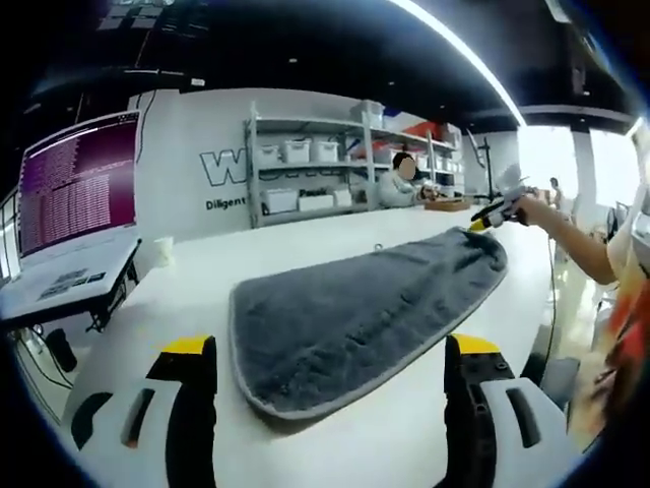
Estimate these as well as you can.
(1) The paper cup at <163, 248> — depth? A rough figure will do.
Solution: Its depth is about 21 inches.
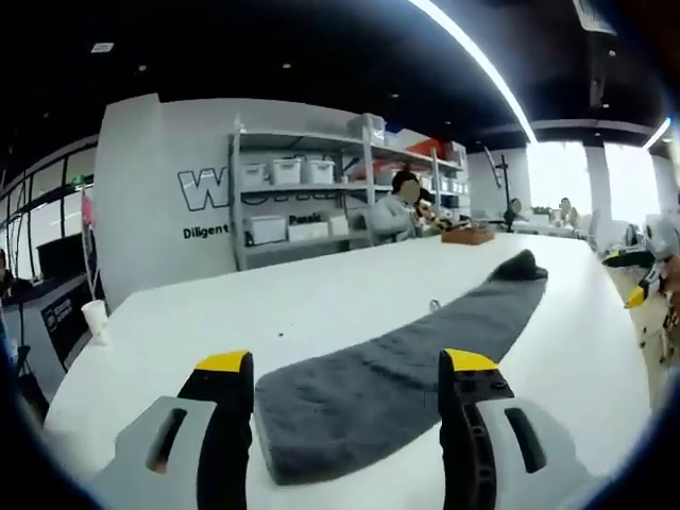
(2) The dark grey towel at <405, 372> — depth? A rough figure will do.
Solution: Its depth is about 9 inches.
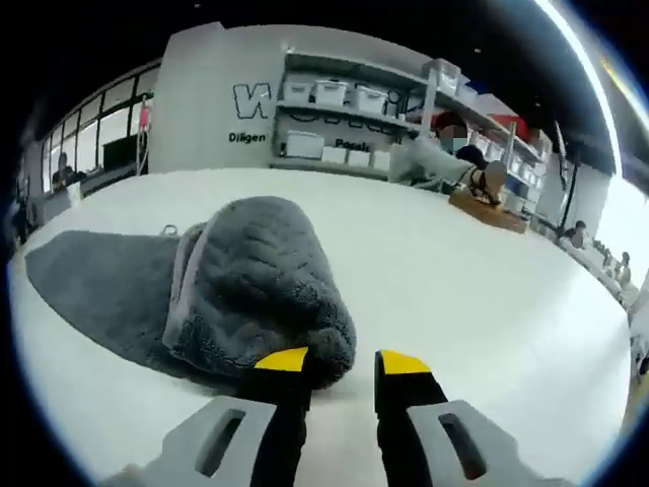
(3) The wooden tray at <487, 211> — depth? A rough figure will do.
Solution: Its depth is about 25 inches.
